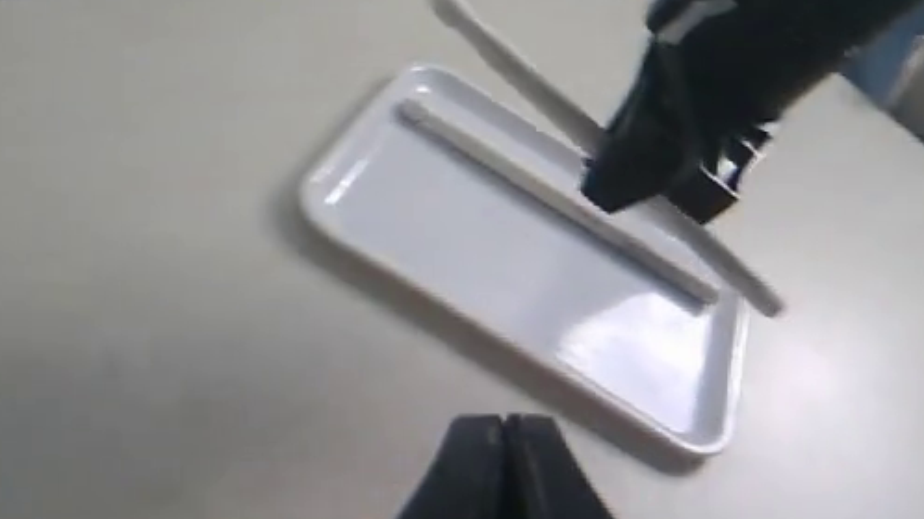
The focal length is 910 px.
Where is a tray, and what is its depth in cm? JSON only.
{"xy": [392, 195], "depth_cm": 51.8}
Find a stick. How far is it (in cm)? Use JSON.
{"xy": [414, 112], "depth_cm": 57.2}
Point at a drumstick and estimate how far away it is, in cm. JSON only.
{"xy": [455, 12], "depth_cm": 68.6}
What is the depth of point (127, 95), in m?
0.48
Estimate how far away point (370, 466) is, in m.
0.40
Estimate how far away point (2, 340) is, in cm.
36.7
